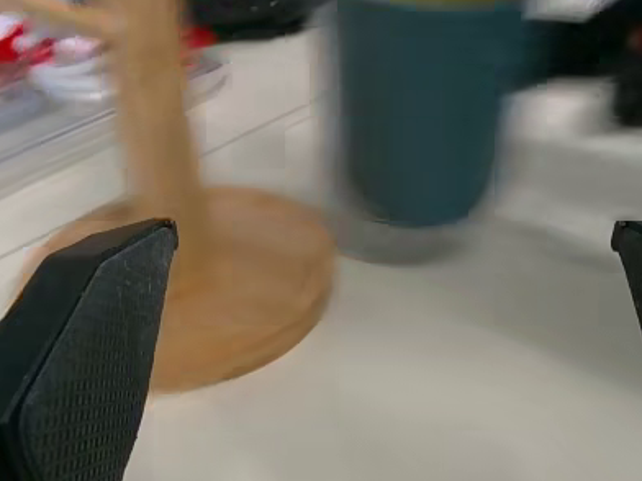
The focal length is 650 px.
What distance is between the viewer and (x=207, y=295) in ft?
0.822

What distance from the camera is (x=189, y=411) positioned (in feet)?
0.714

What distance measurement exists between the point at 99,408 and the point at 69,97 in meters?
0.399

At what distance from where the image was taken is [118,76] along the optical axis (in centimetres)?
21.8

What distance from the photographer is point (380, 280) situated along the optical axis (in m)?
0.273

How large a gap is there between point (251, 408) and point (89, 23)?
134 millimetres

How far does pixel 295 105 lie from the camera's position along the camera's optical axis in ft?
1.437

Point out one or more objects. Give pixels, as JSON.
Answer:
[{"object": "mug", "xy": [423, 72]}]

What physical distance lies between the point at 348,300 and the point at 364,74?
0.293 ft

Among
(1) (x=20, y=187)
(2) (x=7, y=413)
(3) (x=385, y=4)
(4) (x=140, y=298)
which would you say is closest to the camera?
(2) (x=7, y=413)

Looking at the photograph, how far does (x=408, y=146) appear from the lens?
9.56 inches

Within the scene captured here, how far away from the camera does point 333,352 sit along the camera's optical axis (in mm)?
239

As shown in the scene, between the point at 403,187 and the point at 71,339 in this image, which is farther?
the point at 403,187

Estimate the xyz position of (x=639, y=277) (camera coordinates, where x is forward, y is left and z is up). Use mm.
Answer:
(94, -47, -5)

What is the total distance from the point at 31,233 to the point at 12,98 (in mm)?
164

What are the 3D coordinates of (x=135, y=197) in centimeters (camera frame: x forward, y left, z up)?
(24.9, 7.1, 1.7)

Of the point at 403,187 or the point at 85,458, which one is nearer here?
the point at 85,458

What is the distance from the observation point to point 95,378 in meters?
0.073
